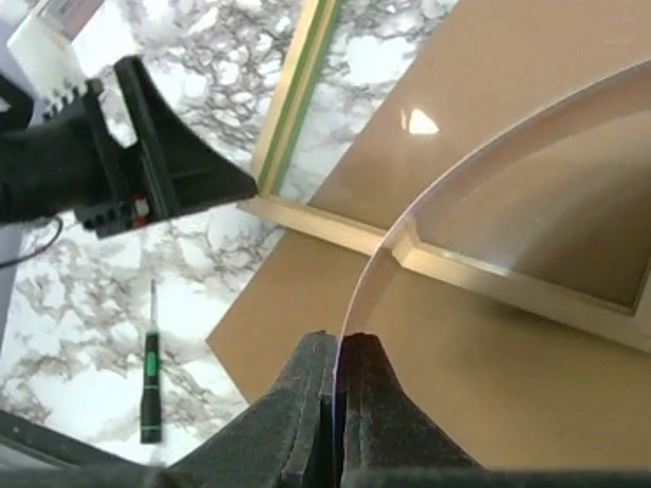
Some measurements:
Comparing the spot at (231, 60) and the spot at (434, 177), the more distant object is the spot at (231, 60).
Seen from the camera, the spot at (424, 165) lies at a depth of 0.487 m.
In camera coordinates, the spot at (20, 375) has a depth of 0.755 m.
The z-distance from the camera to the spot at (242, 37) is 0.631 m.
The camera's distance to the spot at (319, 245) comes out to 0.532 m.
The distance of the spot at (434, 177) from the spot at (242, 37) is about 0.255 m.
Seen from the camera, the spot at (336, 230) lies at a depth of 0.497 m.
